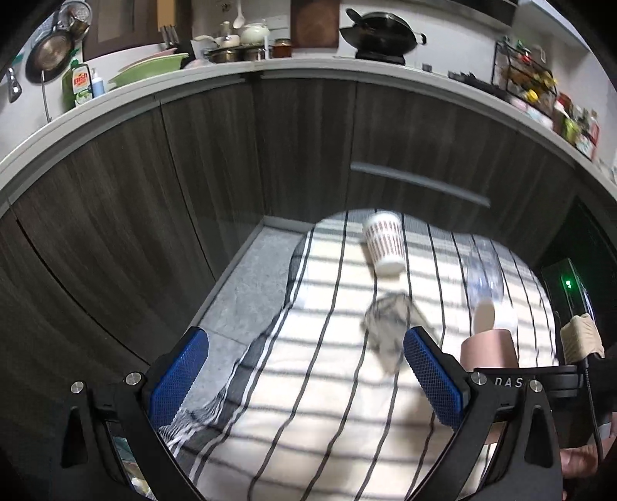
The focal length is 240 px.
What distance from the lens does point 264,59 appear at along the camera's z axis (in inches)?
25.11

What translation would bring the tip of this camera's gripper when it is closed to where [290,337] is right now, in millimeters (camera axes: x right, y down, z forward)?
(-20, 70, 185)

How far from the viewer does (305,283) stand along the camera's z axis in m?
0.382

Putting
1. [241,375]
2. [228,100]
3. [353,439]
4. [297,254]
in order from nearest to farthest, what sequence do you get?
[353,439] < [241,375] < [297,254] < [228,100]

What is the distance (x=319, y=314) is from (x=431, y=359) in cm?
26.6

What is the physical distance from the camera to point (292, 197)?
103.9cm

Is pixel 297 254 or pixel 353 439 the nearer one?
pixel 353 439

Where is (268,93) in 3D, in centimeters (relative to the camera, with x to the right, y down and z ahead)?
(-13.6, -62.4, 71.5)

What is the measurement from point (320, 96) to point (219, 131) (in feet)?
1.195

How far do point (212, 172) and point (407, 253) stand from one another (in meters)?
0.616

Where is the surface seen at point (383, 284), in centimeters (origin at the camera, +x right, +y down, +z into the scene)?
(13.0, 3.9, 37.9)

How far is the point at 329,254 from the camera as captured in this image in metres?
0.426

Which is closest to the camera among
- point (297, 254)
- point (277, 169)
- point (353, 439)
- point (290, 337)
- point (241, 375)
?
point (353, 439)

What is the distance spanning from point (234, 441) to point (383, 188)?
0.914m

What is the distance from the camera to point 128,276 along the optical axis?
45.2 centimetres

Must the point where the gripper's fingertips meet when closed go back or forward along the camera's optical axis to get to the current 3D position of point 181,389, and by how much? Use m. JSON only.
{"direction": "back", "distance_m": 0.056}

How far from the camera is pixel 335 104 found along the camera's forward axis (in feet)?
2.258

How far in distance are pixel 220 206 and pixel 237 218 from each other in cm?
13.7

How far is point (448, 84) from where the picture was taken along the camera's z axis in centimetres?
48.3

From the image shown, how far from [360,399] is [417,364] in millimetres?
204

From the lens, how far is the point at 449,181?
2.448 feet

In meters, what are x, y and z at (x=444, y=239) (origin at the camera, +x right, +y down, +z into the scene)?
(0.310, -0.048, 0.462)

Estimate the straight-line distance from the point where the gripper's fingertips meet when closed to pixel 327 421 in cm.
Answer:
18.9

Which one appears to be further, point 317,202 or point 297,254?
point 317,202

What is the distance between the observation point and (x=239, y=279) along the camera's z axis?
1.013 m

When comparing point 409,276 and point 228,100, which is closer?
point 409,276

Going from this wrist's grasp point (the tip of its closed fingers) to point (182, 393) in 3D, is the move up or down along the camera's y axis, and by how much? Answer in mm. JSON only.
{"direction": "down", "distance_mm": 18}
